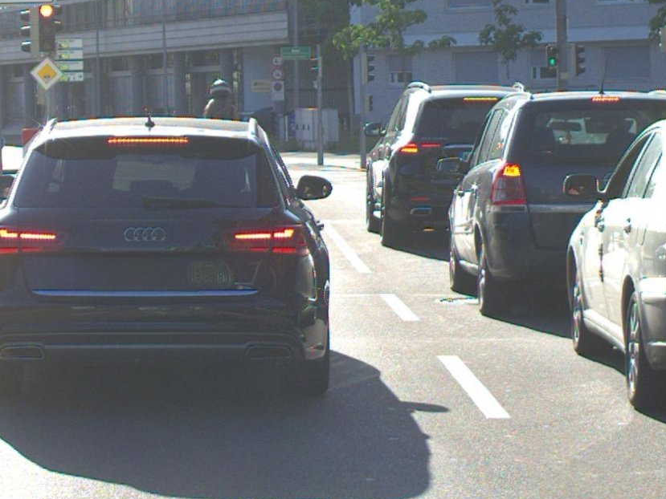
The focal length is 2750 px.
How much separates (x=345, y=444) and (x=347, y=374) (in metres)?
1.73

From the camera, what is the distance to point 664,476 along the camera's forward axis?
11.2 metres

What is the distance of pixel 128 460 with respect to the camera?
1160 cm

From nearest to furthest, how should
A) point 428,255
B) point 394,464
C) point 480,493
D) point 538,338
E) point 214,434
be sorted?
point 480,493 < point 394,464 < point 214,434 < point 538,338 < point 428,255

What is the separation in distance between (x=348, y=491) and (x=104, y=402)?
10.2ft

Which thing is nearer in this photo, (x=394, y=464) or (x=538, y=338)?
(x=394, y=464)

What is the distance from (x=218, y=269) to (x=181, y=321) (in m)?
0.33

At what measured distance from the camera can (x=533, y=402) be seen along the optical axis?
13.9 metres

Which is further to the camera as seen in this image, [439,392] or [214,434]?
[439,392]

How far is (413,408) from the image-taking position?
13.6m

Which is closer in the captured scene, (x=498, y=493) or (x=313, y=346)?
(x=498, y=493)

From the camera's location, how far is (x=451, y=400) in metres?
13.8

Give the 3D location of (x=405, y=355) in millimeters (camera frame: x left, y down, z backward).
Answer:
(-424, 618, -16177)

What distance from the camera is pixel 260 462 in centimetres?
1152

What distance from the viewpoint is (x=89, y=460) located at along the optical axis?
11493 mm

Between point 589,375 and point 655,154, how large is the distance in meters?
1.42

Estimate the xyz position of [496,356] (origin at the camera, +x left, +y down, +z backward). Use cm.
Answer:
(-94, 61, -1585)

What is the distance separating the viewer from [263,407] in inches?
536

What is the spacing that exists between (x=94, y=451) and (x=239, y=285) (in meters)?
1.49

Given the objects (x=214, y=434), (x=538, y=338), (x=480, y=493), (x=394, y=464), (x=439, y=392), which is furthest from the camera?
(x=538, y=338)

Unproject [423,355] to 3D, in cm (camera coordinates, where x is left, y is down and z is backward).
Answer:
(-53, 62, -1611)

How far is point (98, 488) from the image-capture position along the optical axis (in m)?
10.7

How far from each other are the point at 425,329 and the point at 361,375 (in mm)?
2842
